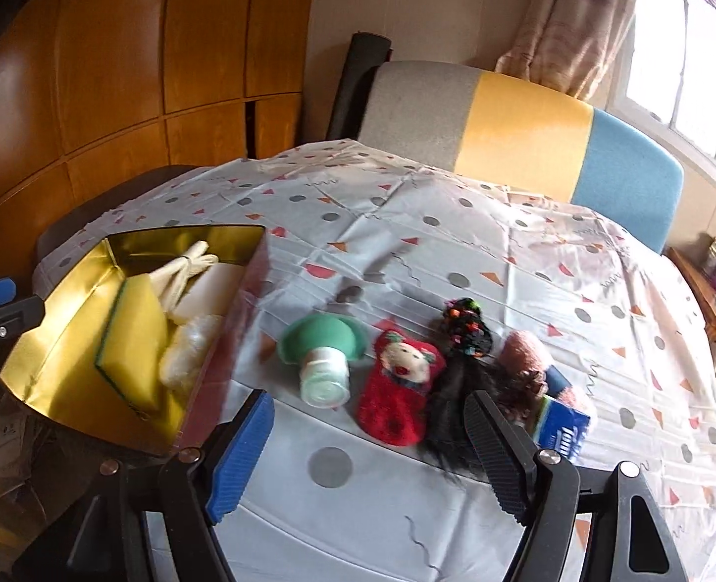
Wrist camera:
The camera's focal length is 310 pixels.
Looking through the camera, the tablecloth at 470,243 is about 0.476 m away.
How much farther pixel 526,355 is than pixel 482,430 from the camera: 0.157 m.
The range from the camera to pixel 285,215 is 0.475 m.
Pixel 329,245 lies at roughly 0.408 m from the camera.
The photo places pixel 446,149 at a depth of 0.877 m.
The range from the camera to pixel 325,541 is 0.147 m.
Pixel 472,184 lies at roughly 0.789 m from the camera.
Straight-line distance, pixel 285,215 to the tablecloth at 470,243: 0.305 m.
